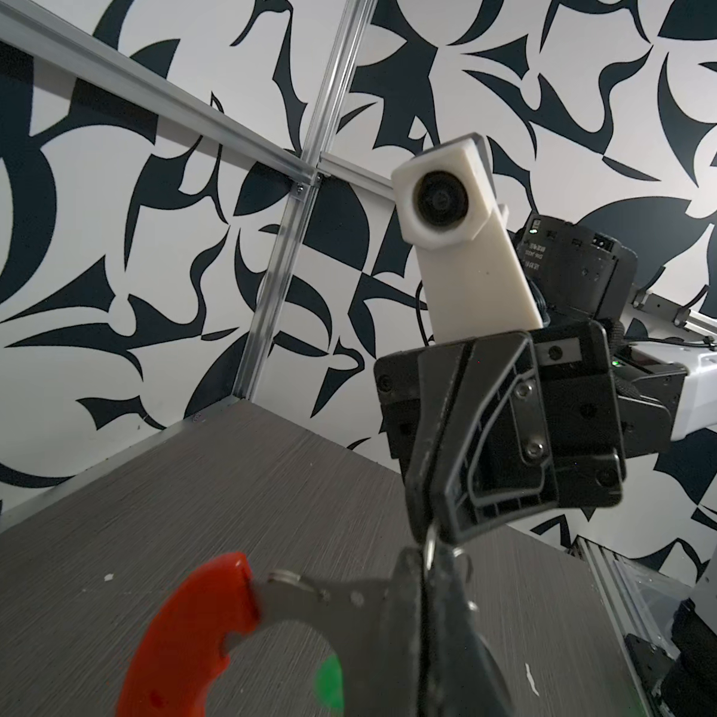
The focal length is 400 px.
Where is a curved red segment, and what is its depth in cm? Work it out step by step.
Pixel: (186, 613)
Edge pixels: (153, 619), (227, 663)
Apparent size = sqrt((227 - 153)^2 + (663 - 619)^2) = 86 px
True size ≈ 2.2 cm
Distance from the camera = focal length * true size / apparent size = 400 * 2.2 / 86 = 10.2 cm
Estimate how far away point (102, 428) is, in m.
0.510
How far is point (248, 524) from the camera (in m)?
0.510
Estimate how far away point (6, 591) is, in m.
0.339
